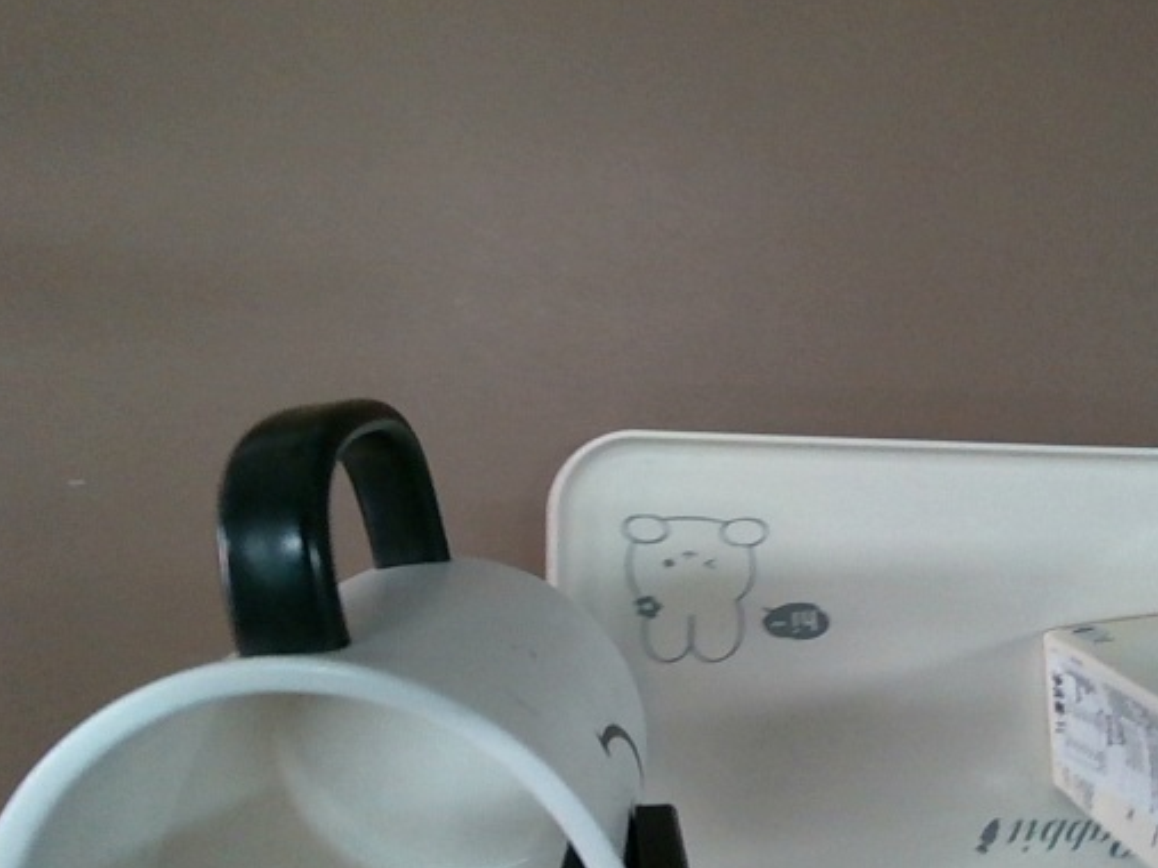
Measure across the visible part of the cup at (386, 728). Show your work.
True size ≈ 9.6 cm
Edge pixels: (71, 732), (642, 725)
Size in the image = √((642 − 71)² + (732 − 725)²) = 571 px
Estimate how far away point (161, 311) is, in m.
0.355
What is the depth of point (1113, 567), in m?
0.374
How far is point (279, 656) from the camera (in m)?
0.123
